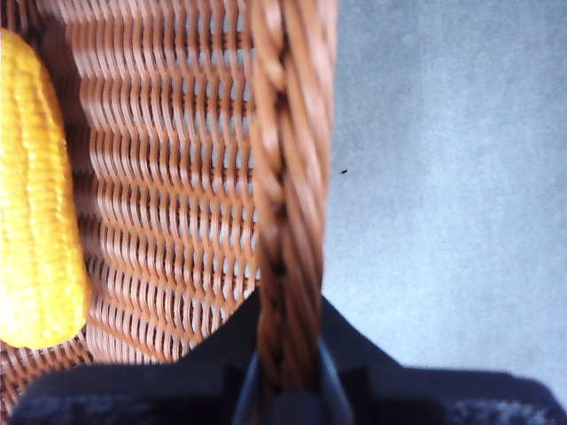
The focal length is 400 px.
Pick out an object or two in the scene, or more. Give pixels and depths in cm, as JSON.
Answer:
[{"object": "brown wicker basket", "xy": [178, 177], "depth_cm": 18.1}, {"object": "yellow corn cob", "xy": [35, 196], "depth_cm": 18.9}]

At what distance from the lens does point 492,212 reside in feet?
0.966

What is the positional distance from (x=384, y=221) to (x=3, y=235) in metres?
0.239

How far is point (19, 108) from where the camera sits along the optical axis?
0.185 meters

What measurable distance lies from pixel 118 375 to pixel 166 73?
5.87 inches

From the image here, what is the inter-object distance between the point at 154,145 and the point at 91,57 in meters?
0.056

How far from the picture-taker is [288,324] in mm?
88

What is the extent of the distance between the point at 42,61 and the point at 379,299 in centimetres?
27.3

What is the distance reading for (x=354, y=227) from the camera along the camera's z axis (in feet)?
1.025

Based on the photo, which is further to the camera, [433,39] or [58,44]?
[433,39]

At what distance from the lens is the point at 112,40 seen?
0.187 metres

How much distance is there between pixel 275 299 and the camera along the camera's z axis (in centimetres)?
8.8

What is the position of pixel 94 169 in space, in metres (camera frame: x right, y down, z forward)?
(-0.099, -0.021, 0.203)

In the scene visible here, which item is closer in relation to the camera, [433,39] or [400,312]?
[433,39]

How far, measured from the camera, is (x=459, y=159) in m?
0.292

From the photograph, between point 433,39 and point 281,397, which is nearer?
point 281,397

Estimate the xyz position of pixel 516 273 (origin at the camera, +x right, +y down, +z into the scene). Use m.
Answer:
(0.168, 0.046, 0.299)

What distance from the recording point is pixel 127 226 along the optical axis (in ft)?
0.653
